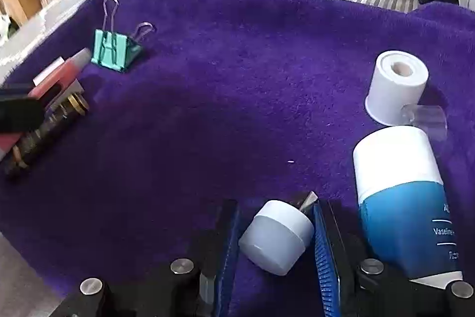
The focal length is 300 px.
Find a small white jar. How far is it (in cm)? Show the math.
Position in the image: (279, 235)
Opposite edges: (252, 217), (301, 256)
Span in pixels = √((301 − 252)² + (256 − 217)²) = 63 px
Real span ≈ 2.3 cm
Distance = focal length × real span ÷ span in pixels = 300 × 2.3 ÷ 63 = 11.0 cm
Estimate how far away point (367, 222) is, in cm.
10.3
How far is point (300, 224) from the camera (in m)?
0.106
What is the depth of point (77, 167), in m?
0.150
